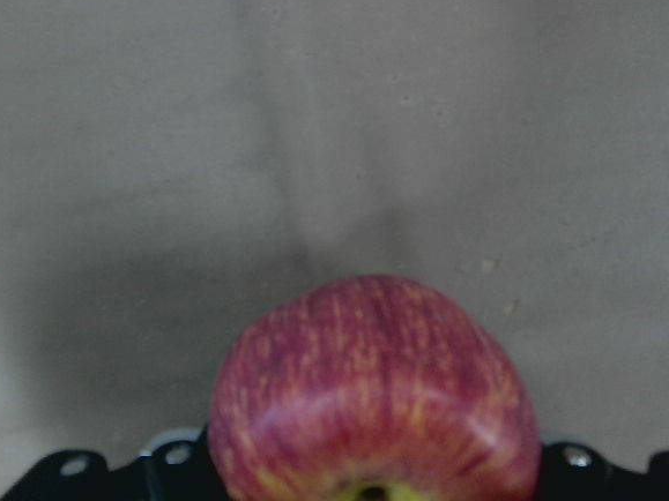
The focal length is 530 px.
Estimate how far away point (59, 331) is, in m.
0.151
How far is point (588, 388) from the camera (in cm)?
15.0
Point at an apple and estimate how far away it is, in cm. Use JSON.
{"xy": [364, 391], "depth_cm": 9.1}
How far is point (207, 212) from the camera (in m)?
0.143
